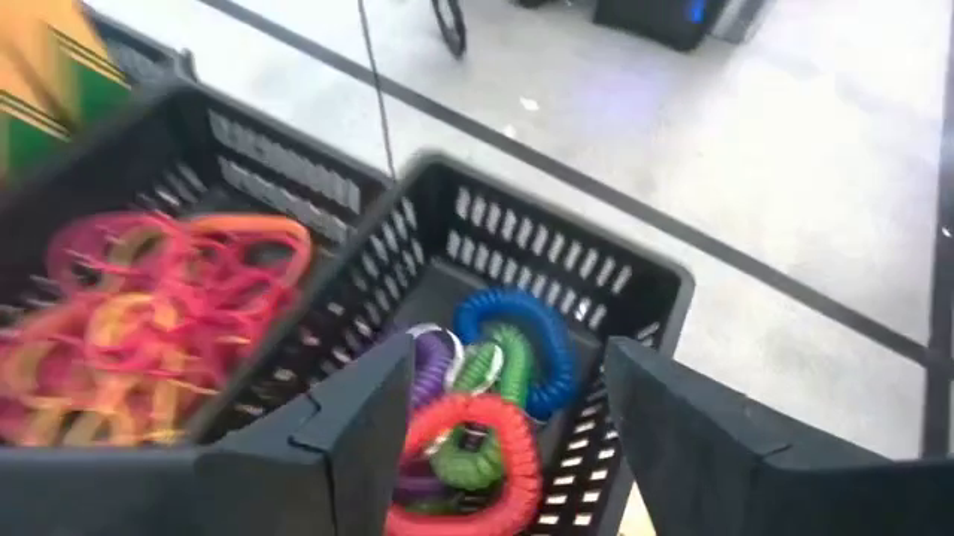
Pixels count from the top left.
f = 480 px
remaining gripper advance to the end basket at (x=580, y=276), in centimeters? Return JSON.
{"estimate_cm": 8.4}
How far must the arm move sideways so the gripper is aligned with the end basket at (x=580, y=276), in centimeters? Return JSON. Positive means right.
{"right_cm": 3.2}
